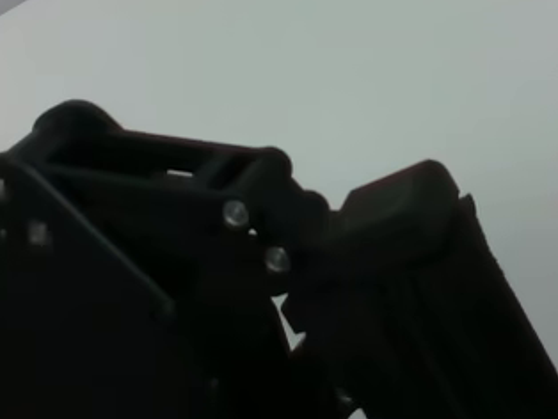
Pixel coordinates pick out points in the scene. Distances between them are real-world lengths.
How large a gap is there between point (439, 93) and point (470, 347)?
1.103 feet

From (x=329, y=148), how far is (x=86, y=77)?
0.172 metres

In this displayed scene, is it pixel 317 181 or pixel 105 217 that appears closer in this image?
pixel 105 217

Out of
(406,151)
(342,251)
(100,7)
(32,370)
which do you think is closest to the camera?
(342,251)

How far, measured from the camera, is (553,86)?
47.5 centimetres

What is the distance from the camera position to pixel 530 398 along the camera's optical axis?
0.177 meters

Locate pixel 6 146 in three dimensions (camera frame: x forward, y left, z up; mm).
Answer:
(584, 146, 34)

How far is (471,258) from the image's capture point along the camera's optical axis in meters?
0.170

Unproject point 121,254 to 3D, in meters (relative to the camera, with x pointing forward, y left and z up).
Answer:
(0.183, 0.026, -0.008)

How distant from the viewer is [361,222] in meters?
0.171

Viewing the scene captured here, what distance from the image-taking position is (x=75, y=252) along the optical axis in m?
0.185

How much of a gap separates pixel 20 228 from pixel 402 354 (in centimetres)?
6.8

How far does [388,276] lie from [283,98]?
1.210 ft

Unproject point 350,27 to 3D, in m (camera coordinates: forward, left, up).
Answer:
(0.549, -0.037, 0.094)

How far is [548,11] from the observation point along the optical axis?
19.94 inches

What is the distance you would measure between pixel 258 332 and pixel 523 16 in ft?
1.184

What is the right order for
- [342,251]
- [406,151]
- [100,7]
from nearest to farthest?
[342,251] < [406,151] < [100,7]

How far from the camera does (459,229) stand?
0.556 ft

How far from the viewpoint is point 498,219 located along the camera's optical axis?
439mm

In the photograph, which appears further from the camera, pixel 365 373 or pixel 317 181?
pixel 317 181

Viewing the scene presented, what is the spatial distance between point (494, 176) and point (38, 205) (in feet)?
0.986

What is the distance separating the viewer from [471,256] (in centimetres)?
17.0

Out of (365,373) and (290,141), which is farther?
(290,141)
